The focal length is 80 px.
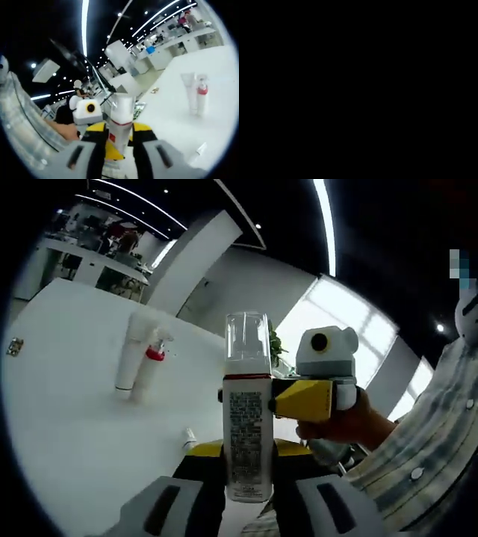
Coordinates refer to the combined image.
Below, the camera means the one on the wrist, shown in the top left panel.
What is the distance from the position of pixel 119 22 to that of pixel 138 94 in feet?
10.869

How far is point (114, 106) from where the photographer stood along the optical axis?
9.9 cm

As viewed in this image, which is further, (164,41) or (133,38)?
(133,38)

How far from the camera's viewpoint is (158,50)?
220.2 centimetres

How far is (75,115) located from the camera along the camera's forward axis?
0.157m

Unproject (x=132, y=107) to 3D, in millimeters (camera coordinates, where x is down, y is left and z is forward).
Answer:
(26, -17, 103)

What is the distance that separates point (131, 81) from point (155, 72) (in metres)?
1.369

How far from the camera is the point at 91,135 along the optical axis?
72mm

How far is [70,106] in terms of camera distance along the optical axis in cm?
17.0

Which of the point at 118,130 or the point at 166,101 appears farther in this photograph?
the point at 166,101

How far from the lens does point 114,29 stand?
9.420 feet

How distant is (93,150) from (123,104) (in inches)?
2.50

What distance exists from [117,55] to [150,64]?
1.968 m

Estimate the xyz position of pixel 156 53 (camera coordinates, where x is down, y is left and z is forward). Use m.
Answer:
(-1.179, -1.283, 2.248)

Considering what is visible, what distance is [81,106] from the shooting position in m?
0.163

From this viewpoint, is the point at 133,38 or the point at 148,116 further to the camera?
the point at 133,38

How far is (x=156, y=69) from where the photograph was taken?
275.9 cm
